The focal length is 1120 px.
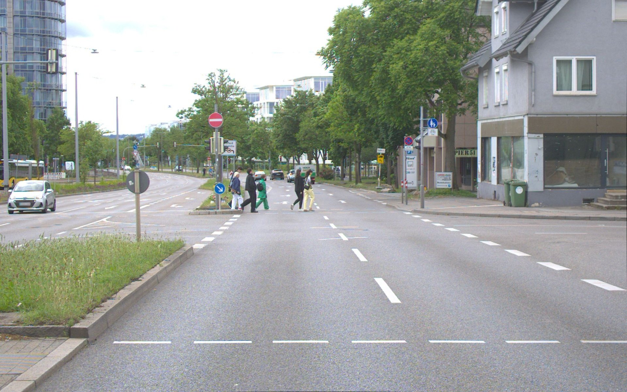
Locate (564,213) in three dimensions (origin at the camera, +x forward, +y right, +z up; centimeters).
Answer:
(3823, 865, -74)

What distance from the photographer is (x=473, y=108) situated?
60611 mm

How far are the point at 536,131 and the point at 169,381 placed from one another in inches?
1453

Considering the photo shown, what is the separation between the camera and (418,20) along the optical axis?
60278 mm

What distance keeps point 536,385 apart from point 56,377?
3509 mm

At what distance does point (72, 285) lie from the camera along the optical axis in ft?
36.6

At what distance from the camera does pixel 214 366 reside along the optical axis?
8.97m

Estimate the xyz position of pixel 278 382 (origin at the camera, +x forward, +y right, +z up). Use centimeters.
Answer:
(825, -25, -139)

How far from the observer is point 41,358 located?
29.1ft

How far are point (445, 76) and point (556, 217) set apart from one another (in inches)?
875

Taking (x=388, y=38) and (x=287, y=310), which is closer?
(x=287, y=310)

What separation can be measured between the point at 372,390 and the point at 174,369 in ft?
5.56

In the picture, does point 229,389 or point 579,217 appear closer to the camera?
point 229,389

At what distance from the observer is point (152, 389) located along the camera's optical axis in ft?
26.2

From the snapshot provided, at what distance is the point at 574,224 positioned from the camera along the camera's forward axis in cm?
3400

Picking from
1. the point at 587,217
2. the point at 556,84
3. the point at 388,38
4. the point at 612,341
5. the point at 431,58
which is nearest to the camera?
the point at 612,341

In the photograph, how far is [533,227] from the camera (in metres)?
32.3

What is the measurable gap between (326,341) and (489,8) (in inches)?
1681

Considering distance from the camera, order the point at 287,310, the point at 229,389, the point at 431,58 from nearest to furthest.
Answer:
the point at 229,389, the point at 287,310, the point at 431,58

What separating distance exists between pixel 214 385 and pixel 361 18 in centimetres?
5439

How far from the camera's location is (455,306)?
512 inches

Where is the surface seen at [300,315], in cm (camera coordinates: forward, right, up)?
(1196, -12, -131)

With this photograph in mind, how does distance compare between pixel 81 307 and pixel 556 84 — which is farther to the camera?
pixel 556 84
